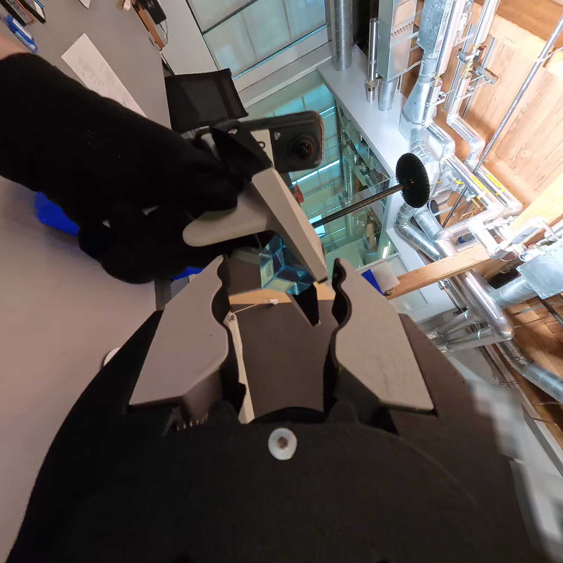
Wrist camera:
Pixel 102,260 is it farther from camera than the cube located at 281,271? yes
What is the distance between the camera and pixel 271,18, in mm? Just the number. 3813
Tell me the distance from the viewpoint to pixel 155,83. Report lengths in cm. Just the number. 102.0
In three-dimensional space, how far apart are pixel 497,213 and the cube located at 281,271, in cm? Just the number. 310.2
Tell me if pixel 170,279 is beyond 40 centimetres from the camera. yes
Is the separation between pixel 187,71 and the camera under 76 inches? no
